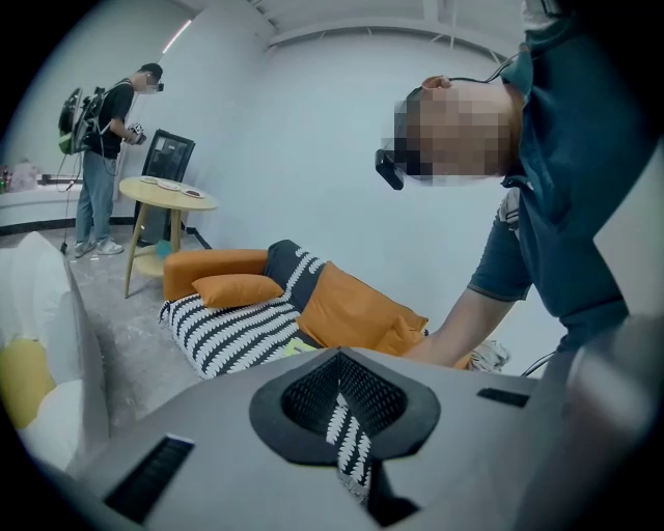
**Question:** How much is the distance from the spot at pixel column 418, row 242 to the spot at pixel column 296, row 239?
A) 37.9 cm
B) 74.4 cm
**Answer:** B) 74.4 cm

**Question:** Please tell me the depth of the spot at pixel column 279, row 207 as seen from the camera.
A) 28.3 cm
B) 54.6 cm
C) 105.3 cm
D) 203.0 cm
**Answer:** C) 105.3 cm

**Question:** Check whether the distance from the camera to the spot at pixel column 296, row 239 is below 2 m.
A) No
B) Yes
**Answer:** B) Yes

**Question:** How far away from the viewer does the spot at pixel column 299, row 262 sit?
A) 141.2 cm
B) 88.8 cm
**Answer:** B) 88.8 cm

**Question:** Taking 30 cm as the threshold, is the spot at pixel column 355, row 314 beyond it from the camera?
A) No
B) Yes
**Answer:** B) Yes

